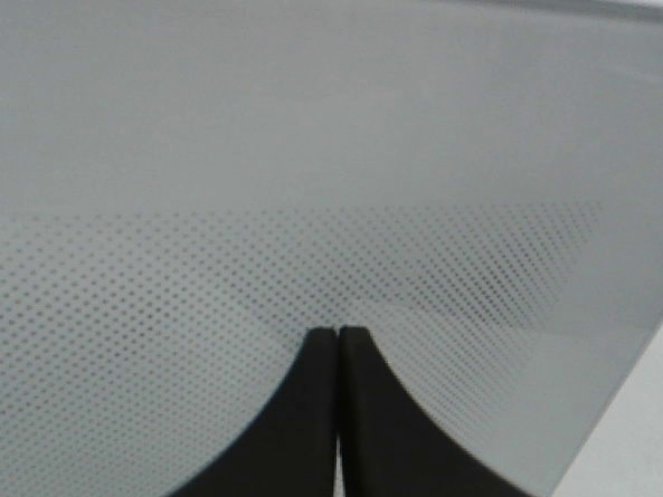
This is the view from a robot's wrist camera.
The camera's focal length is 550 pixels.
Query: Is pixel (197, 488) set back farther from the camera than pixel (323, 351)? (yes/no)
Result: no
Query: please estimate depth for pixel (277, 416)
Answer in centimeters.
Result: approximately 8.5 cm
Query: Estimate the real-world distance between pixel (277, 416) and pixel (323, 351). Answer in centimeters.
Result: approximately 2.2 cm
